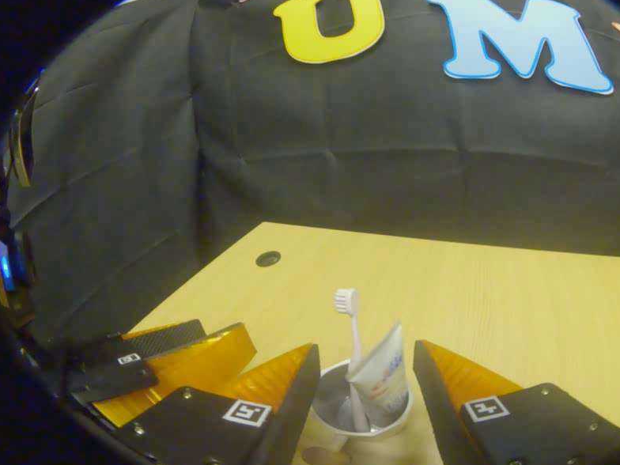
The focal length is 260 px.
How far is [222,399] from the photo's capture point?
0.074 metres

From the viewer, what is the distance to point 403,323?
0.299 metres

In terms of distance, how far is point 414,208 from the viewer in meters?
0.544

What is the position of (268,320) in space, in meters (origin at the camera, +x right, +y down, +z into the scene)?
(-0.067, 0.147, 0.356)

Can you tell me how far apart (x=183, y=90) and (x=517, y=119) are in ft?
3.251

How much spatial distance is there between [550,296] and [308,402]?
0.384 m

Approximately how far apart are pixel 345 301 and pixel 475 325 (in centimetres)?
22.1

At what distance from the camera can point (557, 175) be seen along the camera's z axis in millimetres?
294

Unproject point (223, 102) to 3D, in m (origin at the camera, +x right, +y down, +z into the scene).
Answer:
(-0.305, -0.466, 0.688)

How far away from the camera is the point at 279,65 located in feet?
1.790

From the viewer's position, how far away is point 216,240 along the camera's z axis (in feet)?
3.143

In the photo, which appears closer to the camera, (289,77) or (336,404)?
(336,404)

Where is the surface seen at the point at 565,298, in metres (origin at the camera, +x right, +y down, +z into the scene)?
(0.374, 0.116, 0.220)

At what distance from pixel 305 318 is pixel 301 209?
0.436 meters

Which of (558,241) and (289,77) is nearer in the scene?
(558,241)

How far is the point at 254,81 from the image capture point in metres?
0.604

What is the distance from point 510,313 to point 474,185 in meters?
0.312

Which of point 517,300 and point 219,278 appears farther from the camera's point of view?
point 219,278

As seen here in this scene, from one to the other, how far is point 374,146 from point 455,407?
0.564 metres

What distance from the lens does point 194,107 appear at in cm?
76.1

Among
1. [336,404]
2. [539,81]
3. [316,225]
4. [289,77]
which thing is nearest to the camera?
[336,404]

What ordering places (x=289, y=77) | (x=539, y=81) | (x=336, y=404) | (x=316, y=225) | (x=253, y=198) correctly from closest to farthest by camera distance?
(x=336, y=404) < (x=539, y=81) < (x=289, y=77) < (x=316, y=225) < (x=253, y=198)

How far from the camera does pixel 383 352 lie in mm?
117
